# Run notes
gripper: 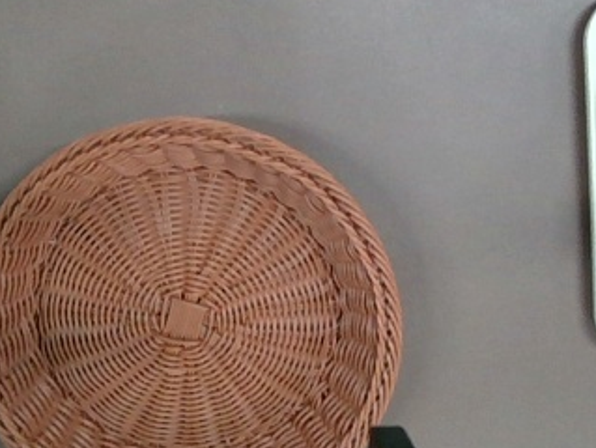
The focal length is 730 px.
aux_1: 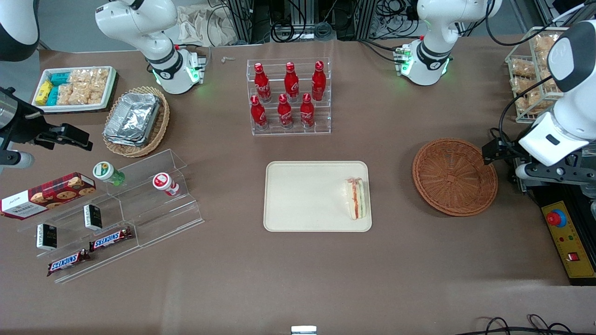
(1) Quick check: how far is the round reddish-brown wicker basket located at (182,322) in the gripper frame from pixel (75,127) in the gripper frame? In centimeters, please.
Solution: 15.9
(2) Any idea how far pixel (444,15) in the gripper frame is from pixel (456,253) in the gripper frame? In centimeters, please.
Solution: 16.9
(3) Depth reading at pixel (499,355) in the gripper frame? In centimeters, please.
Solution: 55.8
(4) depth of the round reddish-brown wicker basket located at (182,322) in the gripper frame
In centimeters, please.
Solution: 52.6
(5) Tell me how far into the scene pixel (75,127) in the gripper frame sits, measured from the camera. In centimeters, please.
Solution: 50.1
